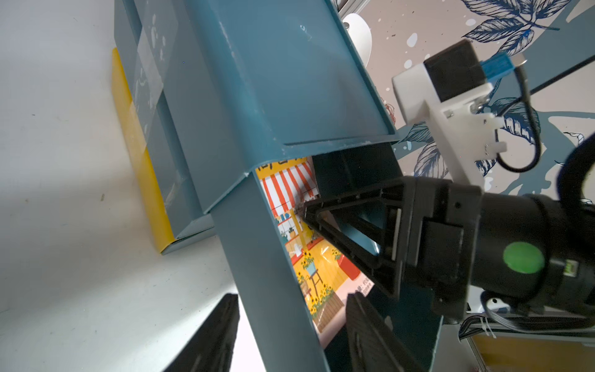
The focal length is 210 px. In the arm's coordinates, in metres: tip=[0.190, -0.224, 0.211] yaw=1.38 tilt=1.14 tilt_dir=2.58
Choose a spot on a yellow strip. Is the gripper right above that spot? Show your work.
Yellow strip: pixel (164, 238)
Spot straight below the gripper: (292, 299)
Gap right in the picture: about -0.040 m
Gap up in the picture: about 0.055 m
Picture right, in the arm's axes = (cos(yaw), sin(yaw)) = (cos(1.38), sin(1.38)) = (0.190, 0.982)
Picture up, in the arm's axes = (-sin(yaw), cos(yaw)) = (-0.982, 0.190)
Move = gap right * picture right + gap up * picture up = -0.040 * (0.190, 0.982) + 0.055 * (-0.982, 0.190) = (-0.062, -0.029) m
Goal = tip + move = (0.190, -0.224) + (-0.062, -0.029) = (0.128, -0.253) m
Length of the move = sqrt((-0.062)^2 + (-0.029)^2) = 0.068 m
Lined up (within 0.02 m)? 0.068 >= 0.02, so no
